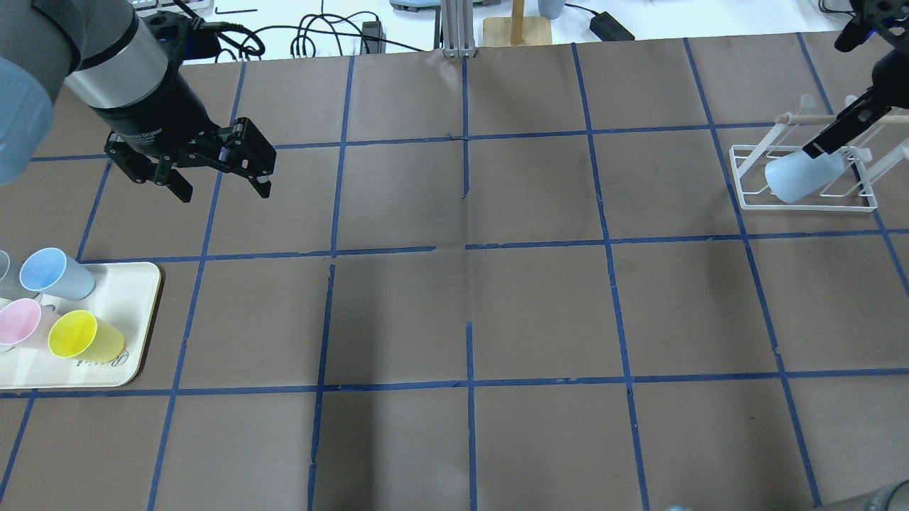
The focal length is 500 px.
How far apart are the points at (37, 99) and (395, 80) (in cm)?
83.3
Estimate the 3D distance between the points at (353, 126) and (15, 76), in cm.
75.8
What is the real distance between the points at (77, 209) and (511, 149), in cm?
85.7
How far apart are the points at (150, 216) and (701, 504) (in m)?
1.052
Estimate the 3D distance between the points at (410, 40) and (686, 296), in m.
0.863
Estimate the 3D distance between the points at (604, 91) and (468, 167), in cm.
32.7
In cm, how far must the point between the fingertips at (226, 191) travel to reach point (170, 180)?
5.6
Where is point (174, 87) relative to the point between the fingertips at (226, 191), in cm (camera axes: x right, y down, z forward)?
2.3, -6.9, -14.5
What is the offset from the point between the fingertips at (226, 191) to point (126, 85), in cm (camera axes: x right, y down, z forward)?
0.6, -5.9, -18.0
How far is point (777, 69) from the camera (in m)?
1.004
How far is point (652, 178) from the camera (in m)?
0.917
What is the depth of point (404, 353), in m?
0.808
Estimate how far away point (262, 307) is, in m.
0.861
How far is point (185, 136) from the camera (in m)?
0.441
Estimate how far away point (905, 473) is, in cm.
70.2
